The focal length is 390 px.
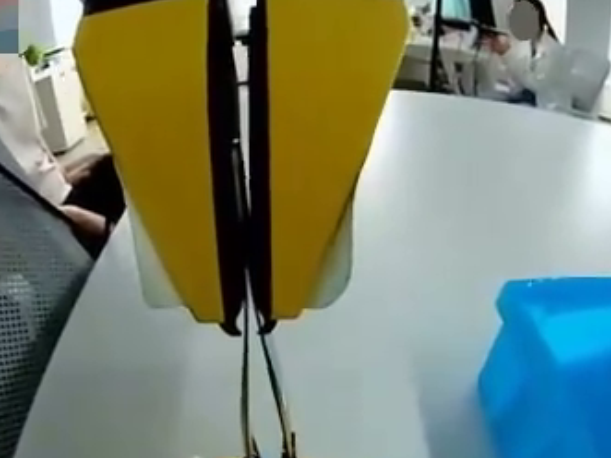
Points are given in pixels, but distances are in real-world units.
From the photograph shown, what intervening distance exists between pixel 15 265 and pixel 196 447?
0.502 feet

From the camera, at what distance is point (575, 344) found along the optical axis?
0.148 m

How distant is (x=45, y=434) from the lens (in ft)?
0.409

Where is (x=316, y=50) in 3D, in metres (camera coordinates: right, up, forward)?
(0.002, 0.023, 0.047)

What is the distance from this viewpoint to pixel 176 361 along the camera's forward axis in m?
0.167

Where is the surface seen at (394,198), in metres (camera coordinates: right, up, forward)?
(0.070, 0.025, 0.305)

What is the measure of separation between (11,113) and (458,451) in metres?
0.816

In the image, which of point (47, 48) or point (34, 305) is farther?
point (47, 48)

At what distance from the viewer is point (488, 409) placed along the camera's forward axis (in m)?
0.138

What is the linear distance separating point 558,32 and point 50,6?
5231 mm

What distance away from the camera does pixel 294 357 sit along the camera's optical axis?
17.1 centimetres

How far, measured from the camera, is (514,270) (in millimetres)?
228

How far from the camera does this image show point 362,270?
0.226m

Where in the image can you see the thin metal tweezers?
(248, 388)

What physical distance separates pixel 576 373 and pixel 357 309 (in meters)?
0.123

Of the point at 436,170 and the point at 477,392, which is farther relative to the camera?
the point at 436,170

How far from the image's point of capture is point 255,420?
14.2 cm

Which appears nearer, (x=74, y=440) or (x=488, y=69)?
(x=74, y=440)
